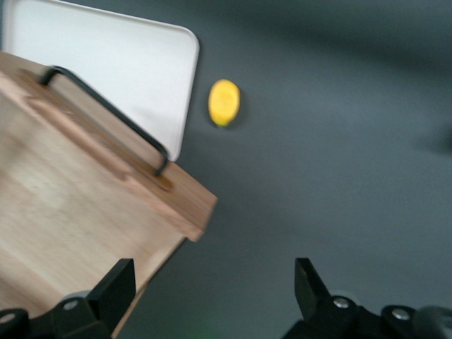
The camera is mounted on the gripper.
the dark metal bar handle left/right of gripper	Left
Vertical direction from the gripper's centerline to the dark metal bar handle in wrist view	Up
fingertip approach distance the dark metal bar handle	148mm
